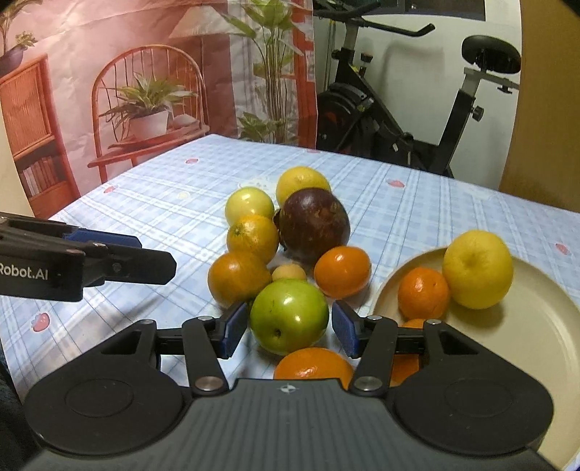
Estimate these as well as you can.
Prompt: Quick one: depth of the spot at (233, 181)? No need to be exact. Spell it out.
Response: thirty-seven centimetres

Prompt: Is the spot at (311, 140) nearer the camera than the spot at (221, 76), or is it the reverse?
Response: the spot at (221, 76)

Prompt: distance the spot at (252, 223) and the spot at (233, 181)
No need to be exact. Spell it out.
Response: nineteen centimetres

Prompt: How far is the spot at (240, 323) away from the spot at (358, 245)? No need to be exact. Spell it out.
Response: sixteen centimetres

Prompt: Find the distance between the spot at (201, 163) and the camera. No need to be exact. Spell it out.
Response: forty-five centimetres

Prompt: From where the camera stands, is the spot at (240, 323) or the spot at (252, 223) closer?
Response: the spot at (240, 323)

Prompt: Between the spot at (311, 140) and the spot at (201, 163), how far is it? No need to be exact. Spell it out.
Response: eighty-six centimetres

